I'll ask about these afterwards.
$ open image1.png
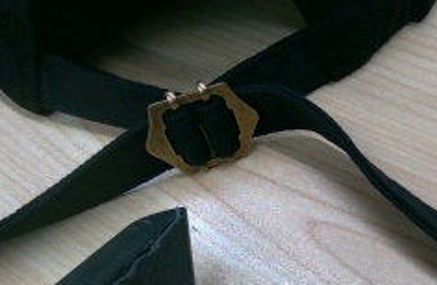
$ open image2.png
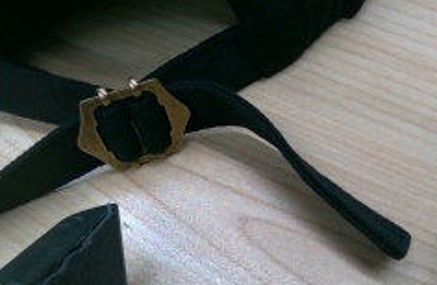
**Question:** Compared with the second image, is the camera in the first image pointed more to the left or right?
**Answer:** left

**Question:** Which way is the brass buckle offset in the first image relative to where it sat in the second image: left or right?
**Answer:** right

